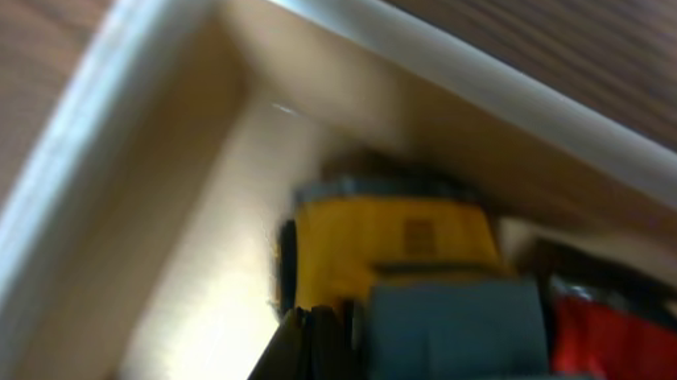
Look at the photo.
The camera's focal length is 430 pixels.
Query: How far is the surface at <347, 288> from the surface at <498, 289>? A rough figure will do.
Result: It comes to 36 millimeters.
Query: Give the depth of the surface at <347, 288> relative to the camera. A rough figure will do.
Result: It's about 108 millimeters away.
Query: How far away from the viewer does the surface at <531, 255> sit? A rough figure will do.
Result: Around 159 millimeters.
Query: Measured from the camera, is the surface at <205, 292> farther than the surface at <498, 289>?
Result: Yep.
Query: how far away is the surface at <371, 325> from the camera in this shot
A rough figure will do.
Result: It's roughly 97 millimeters from the lens.
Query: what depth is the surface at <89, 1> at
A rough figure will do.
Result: Looks like 146 millimeters.
